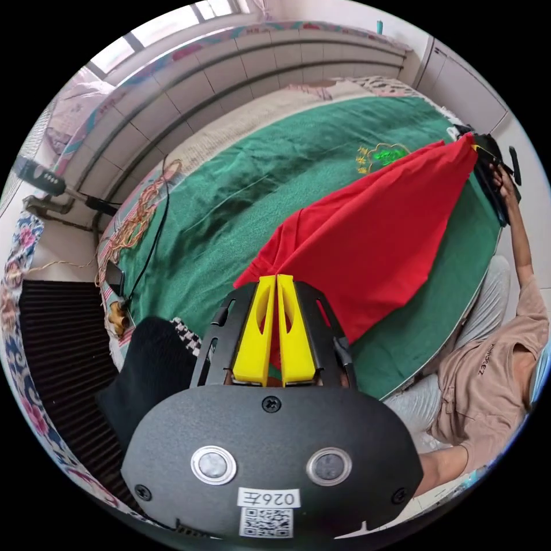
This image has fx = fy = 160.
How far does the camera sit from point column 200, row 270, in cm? About 46.9 centimeters.
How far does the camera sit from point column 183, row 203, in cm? About 47.5 centimeters.
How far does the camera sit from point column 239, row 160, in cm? About 45.7 centimeters.
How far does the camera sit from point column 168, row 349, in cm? About 21.4 centimeters.
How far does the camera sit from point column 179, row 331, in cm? About 37.3 centimeters.
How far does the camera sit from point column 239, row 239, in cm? About 45.8 centimeters.
